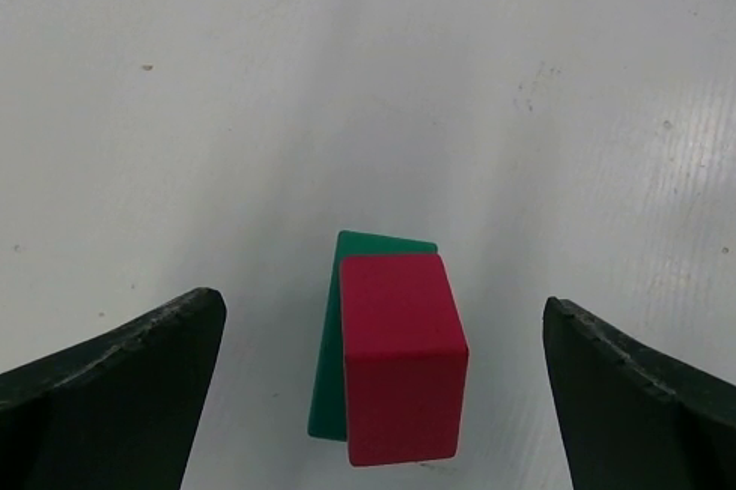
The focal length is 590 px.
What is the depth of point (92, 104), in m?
0.251
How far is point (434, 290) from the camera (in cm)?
16.1
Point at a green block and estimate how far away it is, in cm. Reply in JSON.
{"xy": [328, 411], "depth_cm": 17.8}
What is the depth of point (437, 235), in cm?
25.5
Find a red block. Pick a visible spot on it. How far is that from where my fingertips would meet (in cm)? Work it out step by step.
Where the fingertips would meet: at (379, 310), depth ~ 14.9 cm
Red block: at (405, 344), depth ~ 14.3 cm
Ahead = object depth - fingertip depth = 14.3 - 14.9 = -0.6 cm
Right of the fingertips ~ 0.7 cm
Down from the fingertips ~ 0.8 cm
Straight-line distance = sqrt(ahead**2 + right**2 + down**2) = sqrt((-0.6)**2 + 0.7**2 + 0.8**2) = 1.2 cm
